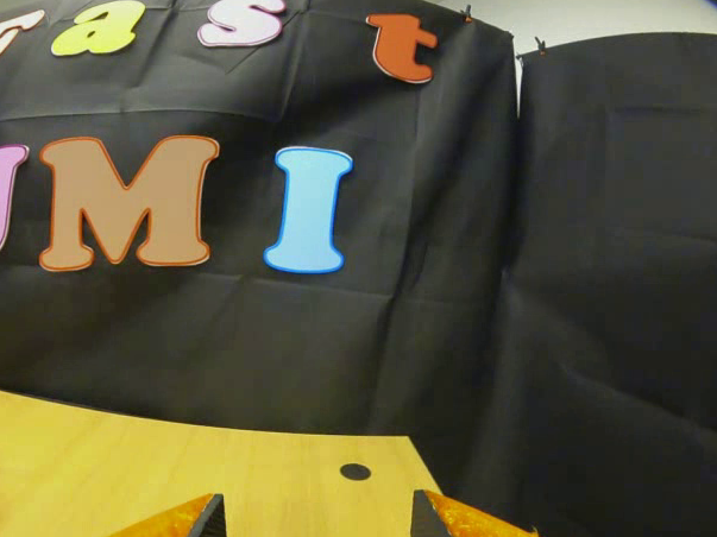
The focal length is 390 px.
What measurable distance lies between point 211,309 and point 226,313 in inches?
1.27

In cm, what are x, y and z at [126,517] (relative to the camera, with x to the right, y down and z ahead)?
(-30.8, 36.0, 35.0)

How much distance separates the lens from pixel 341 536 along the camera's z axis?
1.346 ft

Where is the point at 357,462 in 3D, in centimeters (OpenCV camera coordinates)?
(0.6, 39.9, 63.9)

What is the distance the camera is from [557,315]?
0.76m

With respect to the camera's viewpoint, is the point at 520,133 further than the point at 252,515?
Yes

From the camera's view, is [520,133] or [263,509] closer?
[263,509]

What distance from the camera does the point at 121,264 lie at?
2.232ft

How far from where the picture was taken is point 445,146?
2.799ft

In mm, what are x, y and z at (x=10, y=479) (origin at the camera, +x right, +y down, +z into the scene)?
(-536, 327, 330)

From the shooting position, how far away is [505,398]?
824mm

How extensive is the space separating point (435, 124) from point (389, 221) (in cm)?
30.4

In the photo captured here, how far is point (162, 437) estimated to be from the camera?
606mm

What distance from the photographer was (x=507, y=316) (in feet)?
2.86

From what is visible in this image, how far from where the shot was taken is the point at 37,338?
0.63m

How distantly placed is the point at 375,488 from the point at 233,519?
0.821 feet

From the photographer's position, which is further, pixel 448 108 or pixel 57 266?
pixel 448 108

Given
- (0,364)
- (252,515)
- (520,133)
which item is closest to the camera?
(252,515)

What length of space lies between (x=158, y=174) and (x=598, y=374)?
0.95 m

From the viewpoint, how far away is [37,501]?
31.0 cm

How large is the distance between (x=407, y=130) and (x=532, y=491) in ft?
3.13

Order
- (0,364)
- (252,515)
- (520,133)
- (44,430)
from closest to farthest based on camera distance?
(252,515)
(44,430)
(0,364)
(520,133)

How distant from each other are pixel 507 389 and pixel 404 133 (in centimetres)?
69.2
